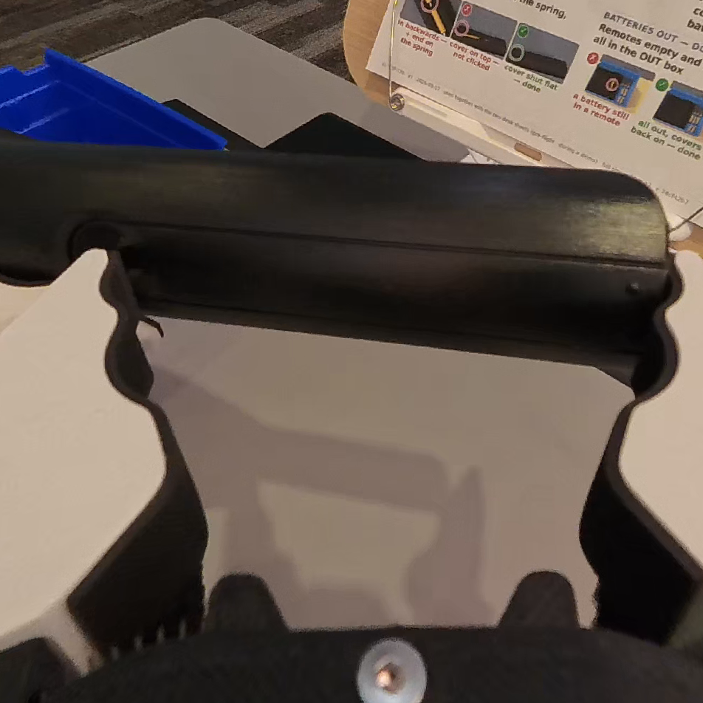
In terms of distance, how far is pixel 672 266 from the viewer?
0.107 m

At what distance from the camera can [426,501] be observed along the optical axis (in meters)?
0.380

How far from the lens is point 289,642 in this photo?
0.058m

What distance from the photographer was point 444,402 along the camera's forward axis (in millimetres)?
418

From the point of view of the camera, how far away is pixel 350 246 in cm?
11.8

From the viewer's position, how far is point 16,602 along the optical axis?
6.7 cm

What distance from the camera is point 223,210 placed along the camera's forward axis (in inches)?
4.92
